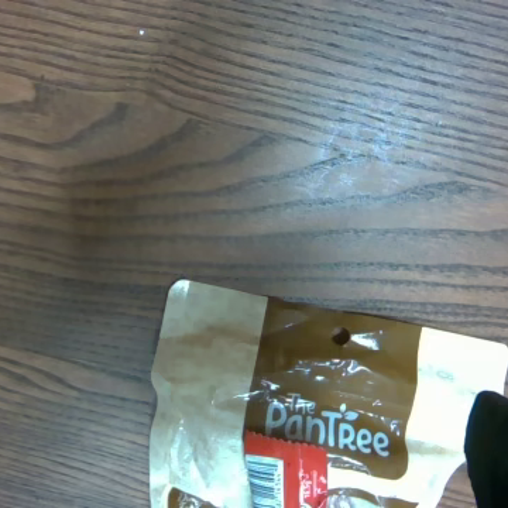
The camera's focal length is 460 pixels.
### Left of the end effector or right of it, where's the tan snack bag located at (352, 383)?
1. right
2. left
1. right

### By how much should the gripper move forward to bring its tips level with the tan snack bag?
1. 0.080 meters
2. 0.130 meters
1. 0.080 meters

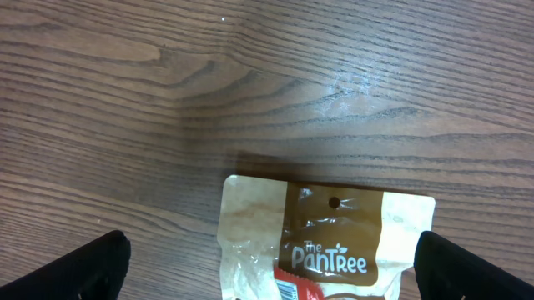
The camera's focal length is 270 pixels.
### Left of the end effector or right of it, where's the tan snack bag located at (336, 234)?
1. right
2. left
1. right

### By how much should the gripper move forward to bring its tips level with the barcode?
1. 0.016 meters
2. 0.032 meters
3. 0.063 meters
4. 0.123 meters
3. 0.063 meters

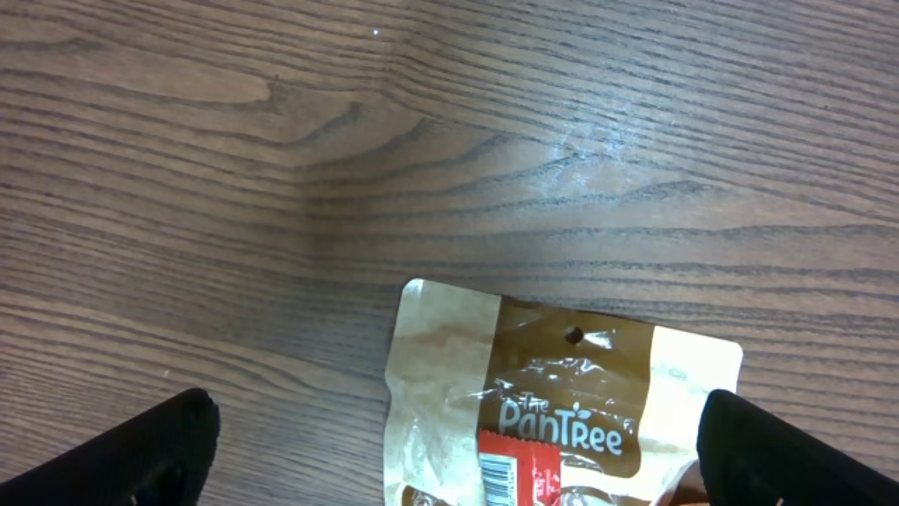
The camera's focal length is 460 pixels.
### Left of the end effector or right of it, where's the tan pouch?
1. left
2. right
2. right

### By how much should the gripper move forward to bring its tips level with the tan pouch?
1. 0.037 meters
2. 0.080 meters
2. 0.080 meters

